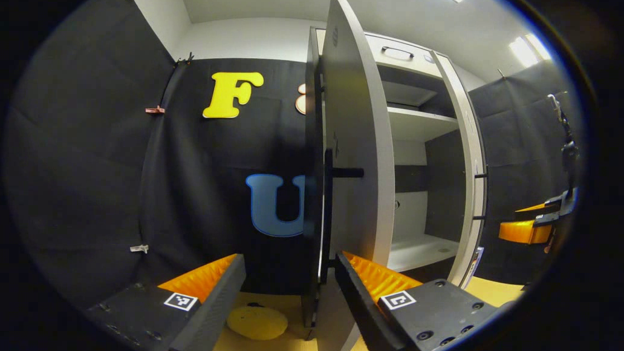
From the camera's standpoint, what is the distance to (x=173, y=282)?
78 millimetres

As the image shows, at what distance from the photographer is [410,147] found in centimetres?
72.8

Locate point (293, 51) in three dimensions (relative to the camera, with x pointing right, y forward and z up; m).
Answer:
(-0.093, 1.006, 0.901)

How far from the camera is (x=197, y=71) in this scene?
784mm

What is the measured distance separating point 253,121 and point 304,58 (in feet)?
2.028

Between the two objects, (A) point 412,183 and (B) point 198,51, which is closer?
(A) point 412,183

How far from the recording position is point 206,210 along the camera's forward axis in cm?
75.2

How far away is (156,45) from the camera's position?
19.53 inches

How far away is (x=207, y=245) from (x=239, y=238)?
16.0cm

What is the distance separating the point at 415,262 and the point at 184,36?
6.365 feet

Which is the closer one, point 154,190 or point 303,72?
point 154,190

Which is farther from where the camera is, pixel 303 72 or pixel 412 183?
pixel 303 72

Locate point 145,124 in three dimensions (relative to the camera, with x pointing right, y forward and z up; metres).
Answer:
(-0.728, 0.590, 0.245)

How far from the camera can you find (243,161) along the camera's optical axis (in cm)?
82.6

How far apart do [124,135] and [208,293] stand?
79.6 centimetres

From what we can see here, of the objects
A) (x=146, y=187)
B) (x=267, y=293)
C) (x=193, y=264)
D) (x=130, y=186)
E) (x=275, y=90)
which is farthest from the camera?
(x=275, y=90)

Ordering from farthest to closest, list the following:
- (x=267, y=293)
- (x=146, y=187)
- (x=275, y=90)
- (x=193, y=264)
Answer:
(x=275, y=90), (x=267, y=293), (x=193, y=264), (x=146, y=187)

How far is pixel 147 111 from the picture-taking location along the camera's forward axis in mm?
584

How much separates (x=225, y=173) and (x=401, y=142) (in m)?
0.765

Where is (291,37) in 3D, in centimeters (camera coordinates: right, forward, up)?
(-11.1, 103.2, 109.4)

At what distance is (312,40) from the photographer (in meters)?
0.438

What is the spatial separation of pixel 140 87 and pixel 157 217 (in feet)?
2.199

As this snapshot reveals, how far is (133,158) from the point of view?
531 mm
